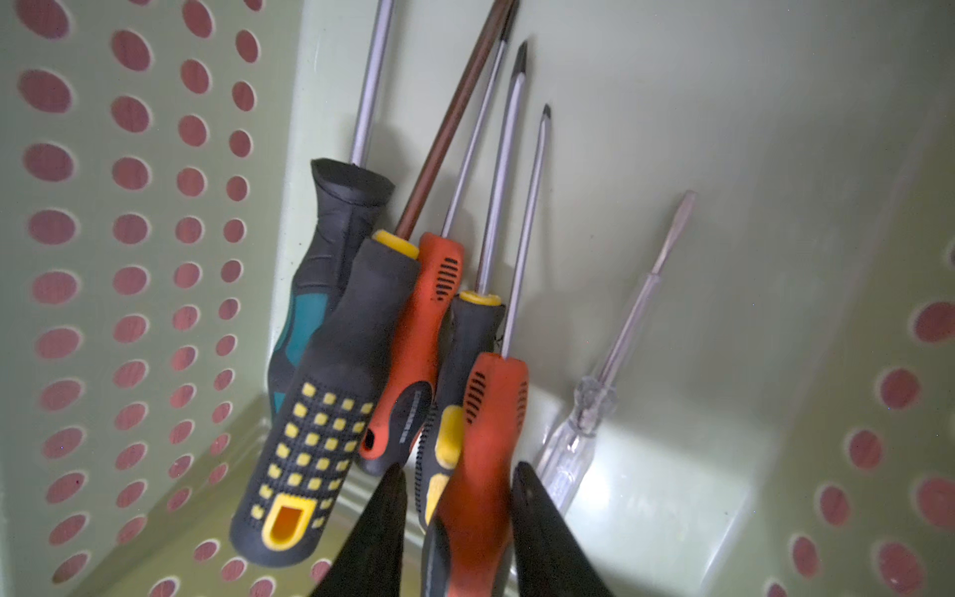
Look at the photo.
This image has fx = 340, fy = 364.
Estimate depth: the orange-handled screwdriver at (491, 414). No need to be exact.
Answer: The range from the camera to the orange-handled screwdriver at (491, 414) is 4 inches.
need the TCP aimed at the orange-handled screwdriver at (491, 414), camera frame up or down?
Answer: In the camera picture, the jaws need to travel toward the orange-handled screwdriver at (491, 414) by going up.
